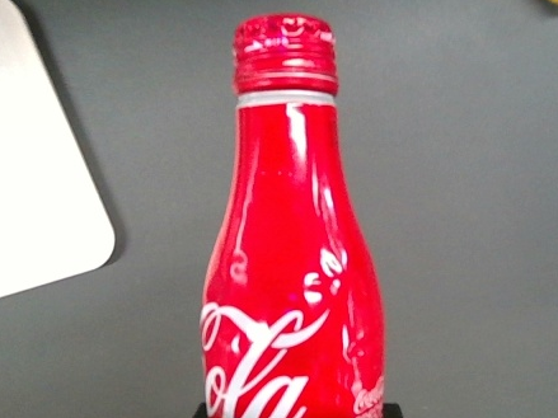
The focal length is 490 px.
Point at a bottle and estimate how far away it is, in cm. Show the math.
Position in the image: (290, 325)
Endpoints: (205, 289), (378, 289)
Size in the image = 378 − 205 = 173 px
Physical size ≈ 4.4 cm
Depth = focal length × physical size / size in the image = 490 × 4.4 / 173 = 12.5 cm
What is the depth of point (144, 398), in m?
0.541
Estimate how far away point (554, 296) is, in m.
0.556
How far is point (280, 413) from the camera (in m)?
0.117
